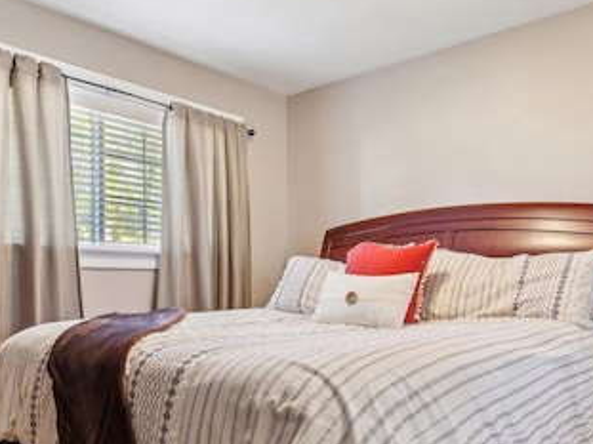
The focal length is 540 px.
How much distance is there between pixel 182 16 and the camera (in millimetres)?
3092

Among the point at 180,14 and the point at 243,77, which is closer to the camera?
the point at 180,14

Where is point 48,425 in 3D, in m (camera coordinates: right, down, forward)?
(-0.76, 0.63, 1.63)

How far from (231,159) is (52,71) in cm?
120

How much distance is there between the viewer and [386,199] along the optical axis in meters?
3.63

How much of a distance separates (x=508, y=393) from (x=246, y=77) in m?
3.08

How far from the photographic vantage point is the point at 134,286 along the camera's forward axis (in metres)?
3.22

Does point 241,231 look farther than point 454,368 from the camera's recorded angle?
Yes

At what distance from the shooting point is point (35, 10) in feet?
9.75

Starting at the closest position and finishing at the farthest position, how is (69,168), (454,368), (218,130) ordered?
(454,368)
(69,168)
(218,130)

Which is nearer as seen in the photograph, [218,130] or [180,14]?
[180,14]

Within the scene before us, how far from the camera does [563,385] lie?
1.70m

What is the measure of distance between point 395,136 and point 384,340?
2273 mm

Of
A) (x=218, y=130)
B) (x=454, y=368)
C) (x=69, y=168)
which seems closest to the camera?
(x=454, y=368)

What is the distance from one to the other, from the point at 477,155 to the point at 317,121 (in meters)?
1.32

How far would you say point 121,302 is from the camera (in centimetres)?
314

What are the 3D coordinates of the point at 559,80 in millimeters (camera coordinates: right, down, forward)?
(1409, -738, 2975)

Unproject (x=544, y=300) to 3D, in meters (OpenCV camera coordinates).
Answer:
(1.08, 0.35, 2.32)

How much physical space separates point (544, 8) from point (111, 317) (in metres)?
2.65

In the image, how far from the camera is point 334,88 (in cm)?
405

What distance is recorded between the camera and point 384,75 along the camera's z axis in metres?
3.76

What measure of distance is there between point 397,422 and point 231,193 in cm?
277

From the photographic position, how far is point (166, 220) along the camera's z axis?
337cm
